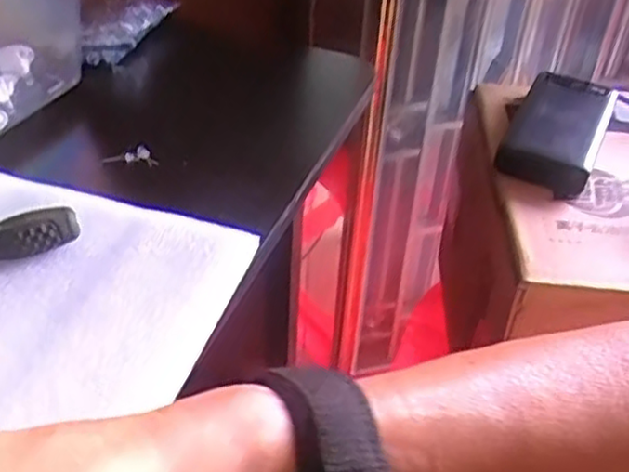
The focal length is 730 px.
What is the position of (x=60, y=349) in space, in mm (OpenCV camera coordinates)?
(-122, 55, 354)

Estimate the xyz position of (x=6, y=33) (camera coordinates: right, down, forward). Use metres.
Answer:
(-0.248, -0.163, 0.593)

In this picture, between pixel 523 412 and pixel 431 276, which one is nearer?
pixel 523 412

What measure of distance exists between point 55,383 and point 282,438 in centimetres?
18.2

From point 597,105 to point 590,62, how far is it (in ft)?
2.383

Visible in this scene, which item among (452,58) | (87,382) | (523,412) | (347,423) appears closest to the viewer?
(347,423)

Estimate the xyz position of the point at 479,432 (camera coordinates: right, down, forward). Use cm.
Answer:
(5.2, 6.1, 22.9)

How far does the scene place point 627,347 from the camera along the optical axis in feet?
0.869

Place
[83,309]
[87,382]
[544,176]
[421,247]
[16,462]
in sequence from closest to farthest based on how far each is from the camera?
1. [16,462]
2. [87,382]
3. [83,309]
4. [544,176]
5. [421,247]

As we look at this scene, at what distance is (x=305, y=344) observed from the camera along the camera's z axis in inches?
48.73

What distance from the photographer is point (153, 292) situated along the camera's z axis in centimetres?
38.6

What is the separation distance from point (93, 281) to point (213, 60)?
1.244ft

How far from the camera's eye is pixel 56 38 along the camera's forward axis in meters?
0.557

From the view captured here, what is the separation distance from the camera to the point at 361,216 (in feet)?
3.120

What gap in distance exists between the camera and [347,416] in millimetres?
205

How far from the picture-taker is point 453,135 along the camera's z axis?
85.8 centimetres

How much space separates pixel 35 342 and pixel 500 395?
0.229 m

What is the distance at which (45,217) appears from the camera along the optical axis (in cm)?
39.9

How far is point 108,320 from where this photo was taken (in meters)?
0.371

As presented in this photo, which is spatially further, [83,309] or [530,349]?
[83,309]

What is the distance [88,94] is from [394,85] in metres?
0.366

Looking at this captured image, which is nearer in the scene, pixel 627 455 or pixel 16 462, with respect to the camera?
pixel 16 462

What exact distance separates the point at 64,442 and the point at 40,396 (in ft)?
0.566
